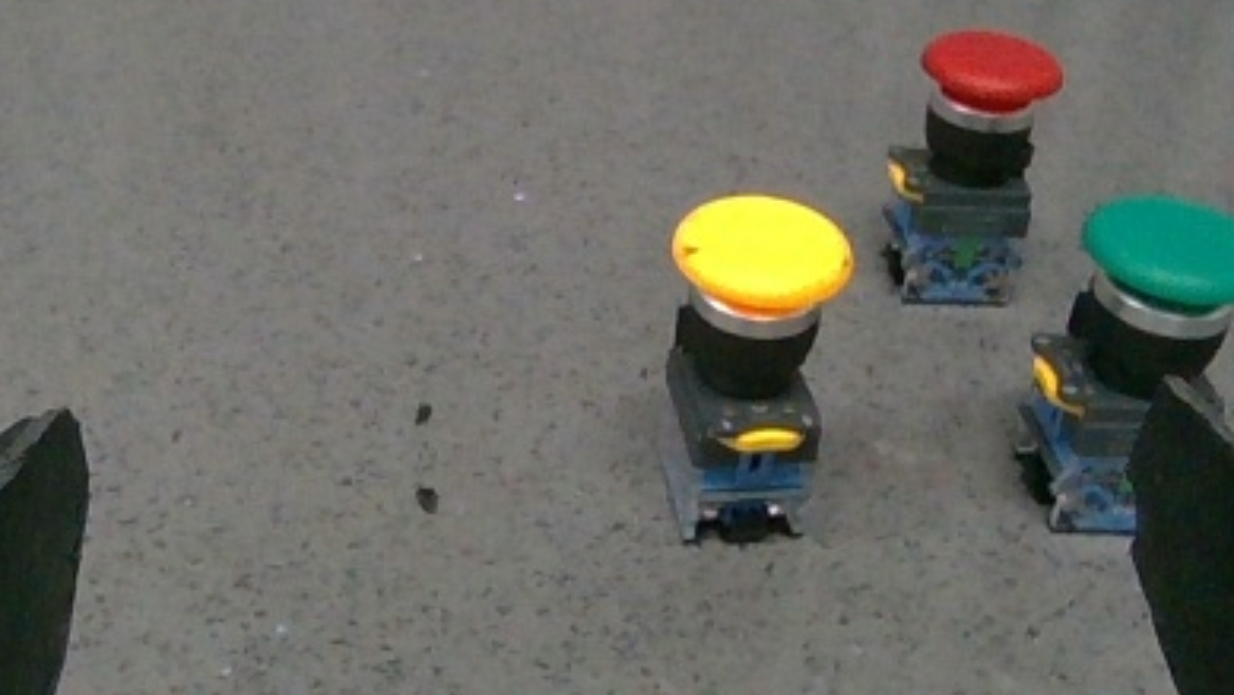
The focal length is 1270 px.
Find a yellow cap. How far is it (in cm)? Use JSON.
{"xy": [750, 252], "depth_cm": 27.0}
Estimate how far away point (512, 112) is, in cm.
48.9
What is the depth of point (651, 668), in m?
0.267
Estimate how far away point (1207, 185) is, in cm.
44.7
